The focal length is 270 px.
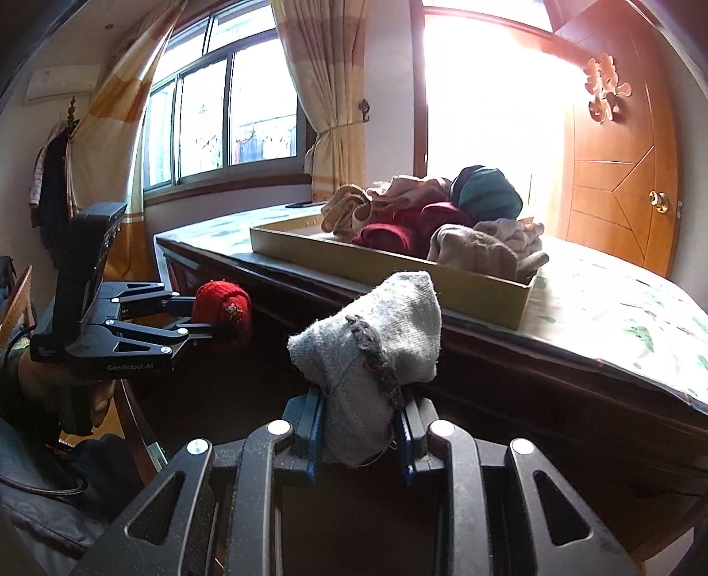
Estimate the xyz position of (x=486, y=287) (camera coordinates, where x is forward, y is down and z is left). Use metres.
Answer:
(0.149, -0.011, -0.076)

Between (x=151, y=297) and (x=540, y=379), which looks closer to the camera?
(x=540, y=379)

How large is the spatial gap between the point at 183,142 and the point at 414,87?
1522 mm

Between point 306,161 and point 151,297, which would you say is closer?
point 151,297

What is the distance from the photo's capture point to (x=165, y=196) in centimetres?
139.6

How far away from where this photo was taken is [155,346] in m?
0.15

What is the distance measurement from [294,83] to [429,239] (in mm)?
1252

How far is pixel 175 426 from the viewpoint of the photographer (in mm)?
224

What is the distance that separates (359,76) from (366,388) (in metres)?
1.36

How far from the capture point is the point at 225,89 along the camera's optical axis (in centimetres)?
111.6

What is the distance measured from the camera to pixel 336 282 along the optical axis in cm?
20.2

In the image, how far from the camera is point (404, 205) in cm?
27.1

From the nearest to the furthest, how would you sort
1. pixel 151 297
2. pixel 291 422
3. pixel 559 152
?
pixel 291 422 → pixel 151 297 → pixel 559 152

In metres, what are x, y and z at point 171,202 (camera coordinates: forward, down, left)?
(1.403, -0.678, 1.219)

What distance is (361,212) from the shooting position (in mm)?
300

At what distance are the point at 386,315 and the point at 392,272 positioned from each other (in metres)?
0.09

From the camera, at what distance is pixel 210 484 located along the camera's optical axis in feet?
0.18

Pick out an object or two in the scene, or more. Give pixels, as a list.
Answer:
- counter (620, 319)
